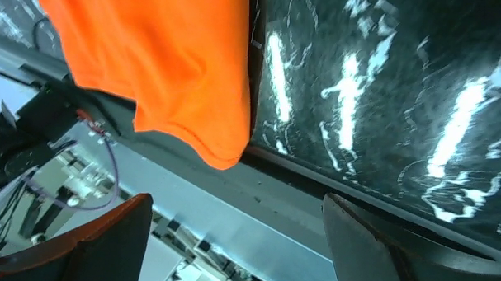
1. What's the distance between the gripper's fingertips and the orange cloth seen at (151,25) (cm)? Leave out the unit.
10.7
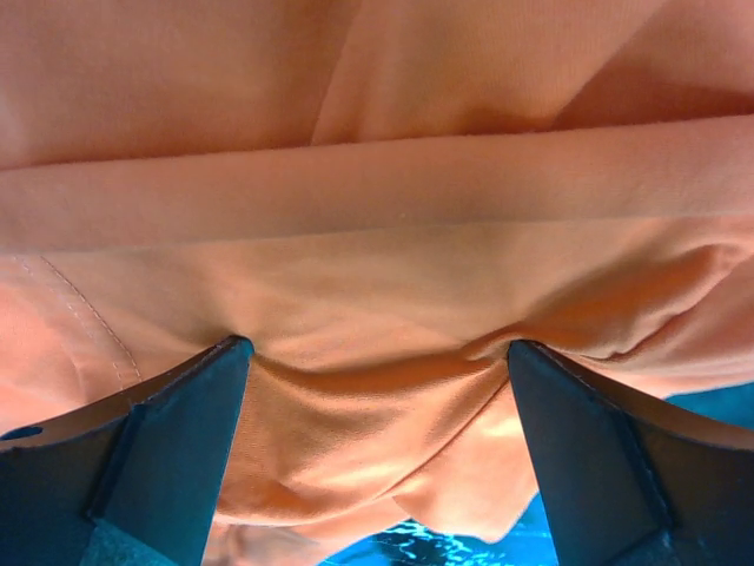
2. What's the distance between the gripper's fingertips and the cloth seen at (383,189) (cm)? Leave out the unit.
6.1
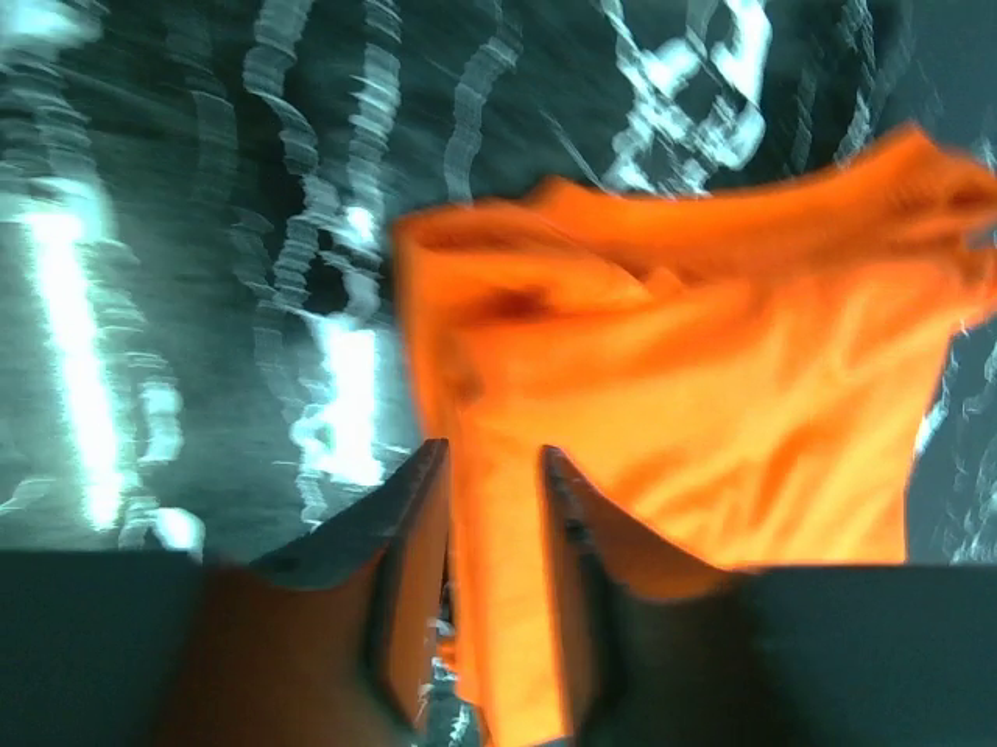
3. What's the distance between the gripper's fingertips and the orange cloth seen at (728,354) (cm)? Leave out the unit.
9.2
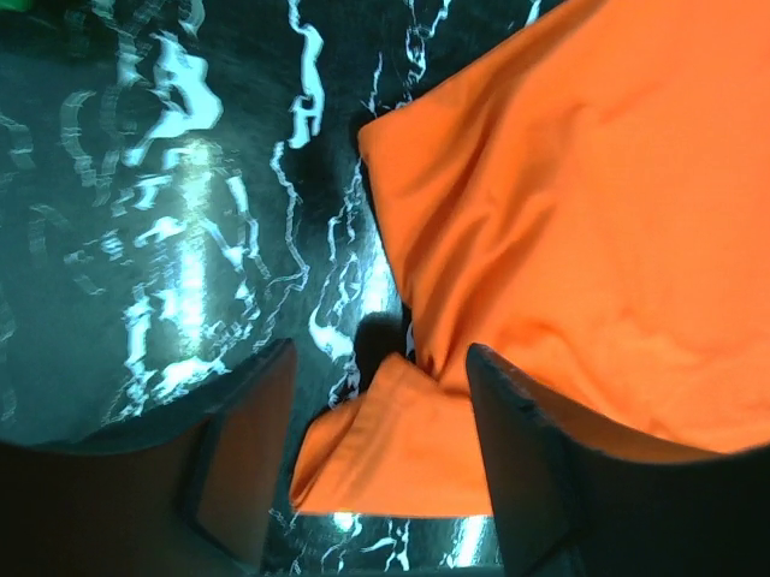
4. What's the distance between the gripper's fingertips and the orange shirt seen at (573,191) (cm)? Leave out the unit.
15.6
